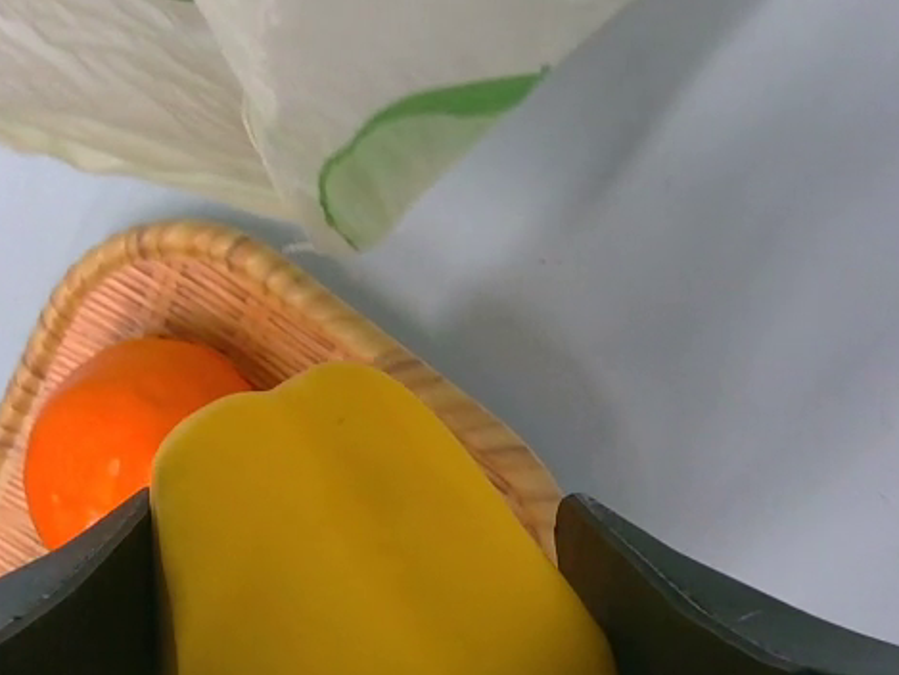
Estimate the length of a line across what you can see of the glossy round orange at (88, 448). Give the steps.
Real span ≈ 6.7 cm
Opposite edges: (27, 505), (201, 345)
Span in pixels = √((201 - 27)² + (505 - 345)²) = 236 px
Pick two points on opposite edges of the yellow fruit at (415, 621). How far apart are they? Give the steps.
Real span ≈ 6.1 cm
Opposite edges: (164, 636), (585, 612)
Span in pixels = √((585 - 164)² + (636 - 612)²) = 422 px
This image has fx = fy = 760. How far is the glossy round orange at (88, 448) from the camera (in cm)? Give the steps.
Distance = focal length · real span / span in pixels = 760 · 6.7 / 236 = 21.6 cm
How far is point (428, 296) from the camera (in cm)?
22.3
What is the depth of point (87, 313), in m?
0.246
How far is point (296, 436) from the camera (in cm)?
12.1
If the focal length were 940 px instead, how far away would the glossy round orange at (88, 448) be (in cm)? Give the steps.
Distance = focal length · real span / span in pixels = 940 · 6.7 / 236 = 26.7 cm
